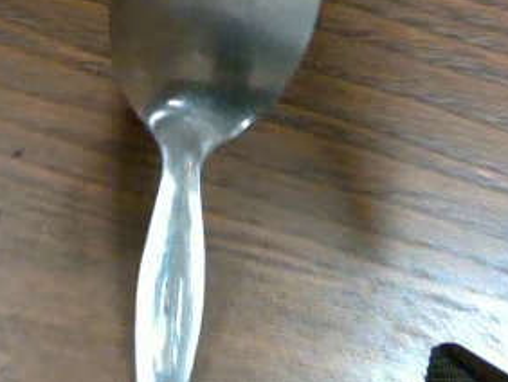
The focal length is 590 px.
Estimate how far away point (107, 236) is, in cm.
10.9
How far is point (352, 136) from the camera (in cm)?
9.9
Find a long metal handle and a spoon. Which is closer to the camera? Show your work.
Long metal handle: pixel (172, 274), depth ≈ 10.1 cm
Spoon: pixel (217, 0), depth ≈ 7.7 cm
Depths: 7.7 < 10.1
Closer: spoon
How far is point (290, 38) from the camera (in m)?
0.079
